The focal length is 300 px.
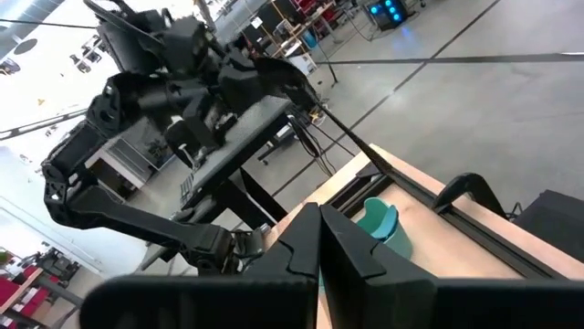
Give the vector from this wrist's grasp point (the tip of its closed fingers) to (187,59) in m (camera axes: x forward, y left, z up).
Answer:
(0.230, 0.130, 0.139)

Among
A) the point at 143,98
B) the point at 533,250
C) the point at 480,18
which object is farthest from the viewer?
the point at 480,18

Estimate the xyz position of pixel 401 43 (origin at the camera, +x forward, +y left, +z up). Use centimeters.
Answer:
(379.2, -142.0, 156.2)

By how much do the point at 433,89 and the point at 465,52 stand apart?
490mm

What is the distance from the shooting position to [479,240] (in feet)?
1.190

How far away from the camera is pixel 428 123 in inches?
86.87

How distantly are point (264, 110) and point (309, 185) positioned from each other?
1.565 meters

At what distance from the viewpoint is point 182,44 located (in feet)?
1.082

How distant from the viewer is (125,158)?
14.445 ft

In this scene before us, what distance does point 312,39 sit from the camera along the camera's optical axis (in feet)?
16.291

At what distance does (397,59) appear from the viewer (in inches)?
138.96

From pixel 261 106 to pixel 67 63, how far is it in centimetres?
349.3

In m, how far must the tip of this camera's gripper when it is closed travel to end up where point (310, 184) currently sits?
2.574

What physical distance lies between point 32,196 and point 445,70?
14.546 ft

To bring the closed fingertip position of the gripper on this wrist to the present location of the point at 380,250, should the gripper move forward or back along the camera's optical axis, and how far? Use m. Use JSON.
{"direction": "back", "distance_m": 0.041}

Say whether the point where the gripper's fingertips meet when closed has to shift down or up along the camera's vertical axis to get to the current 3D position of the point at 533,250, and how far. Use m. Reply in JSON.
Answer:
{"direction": "down", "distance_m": 0.074}

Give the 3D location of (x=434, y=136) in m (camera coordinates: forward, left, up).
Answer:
(2.046, -0.993, 0.197)

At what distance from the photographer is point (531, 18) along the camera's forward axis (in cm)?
232.5

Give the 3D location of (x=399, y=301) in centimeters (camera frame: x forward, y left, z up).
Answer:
(4.5, -1.6, -2.1)

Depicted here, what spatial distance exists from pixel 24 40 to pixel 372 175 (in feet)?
14.209

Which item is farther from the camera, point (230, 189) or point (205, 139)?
point (230, 189)

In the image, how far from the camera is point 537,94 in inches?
67.13

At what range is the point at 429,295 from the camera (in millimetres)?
37

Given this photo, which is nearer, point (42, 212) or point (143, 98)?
point (143, 98)

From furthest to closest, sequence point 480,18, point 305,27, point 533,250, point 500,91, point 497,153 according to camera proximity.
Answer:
point 305,27, point 480,18, point 500,91, point 497,153, point 533,250

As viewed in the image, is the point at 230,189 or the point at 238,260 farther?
the point at 230,189

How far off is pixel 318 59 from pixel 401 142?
334.0cm
